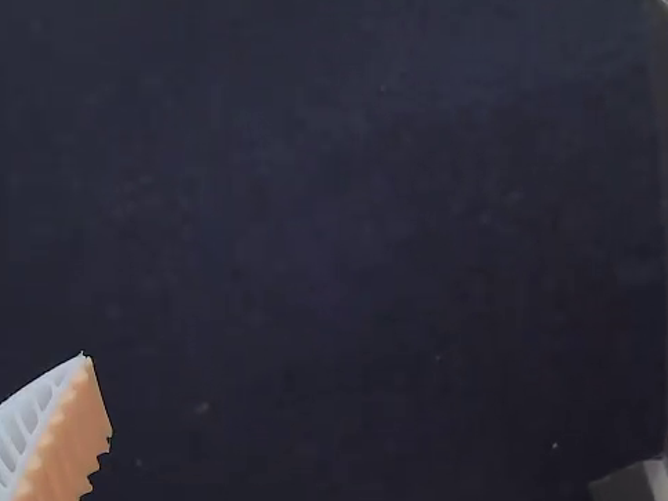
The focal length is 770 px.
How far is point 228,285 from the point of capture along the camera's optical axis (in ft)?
1.038

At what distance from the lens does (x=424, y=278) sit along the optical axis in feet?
1.008

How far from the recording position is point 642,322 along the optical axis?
0.288 meters

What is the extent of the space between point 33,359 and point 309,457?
13.4 cm

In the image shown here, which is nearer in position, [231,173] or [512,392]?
[512,392]

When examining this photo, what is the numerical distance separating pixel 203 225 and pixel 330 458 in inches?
4.55

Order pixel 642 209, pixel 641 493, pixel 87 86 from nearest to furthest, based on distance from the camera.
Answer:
pixel 641 493 → pixel 642 209 → pixel 87 86

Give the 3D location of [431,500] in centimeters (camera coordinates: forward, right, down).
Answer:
(27.1, 3.5, 9.4)

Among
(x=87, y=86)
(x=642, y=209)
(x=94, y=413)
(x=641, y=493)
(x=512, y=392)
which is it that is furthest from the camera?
(x=87, y=86)

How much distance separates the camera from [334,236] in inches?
12.58

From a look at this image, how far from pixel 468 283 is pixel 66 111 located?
0.728ft

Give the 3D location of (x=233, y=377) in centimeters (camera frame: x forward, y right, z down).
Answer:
(30.0, -4.1, 5.1)

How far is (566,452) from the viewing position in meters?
0.271

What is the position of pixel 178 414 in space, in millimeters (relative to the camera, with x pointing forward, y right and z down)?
(296, -64, 66)

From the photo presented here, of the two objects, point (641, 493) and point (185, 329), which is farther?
point (185, 329)

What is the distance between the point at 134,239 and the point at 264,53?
11.2 cm

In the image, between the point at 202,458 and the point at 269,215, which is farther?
the point at 269,215

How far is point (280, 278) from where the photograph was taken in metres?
0.315

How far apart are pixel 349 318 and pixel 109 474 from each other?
4.74 inches

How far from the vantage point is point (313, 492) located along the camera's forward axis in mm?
278

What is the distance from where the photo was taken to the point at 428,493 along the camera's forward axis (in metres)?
0.272

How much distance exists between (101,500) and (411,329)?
0.485 feet

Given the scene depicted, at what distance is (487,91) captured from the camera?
340 mm
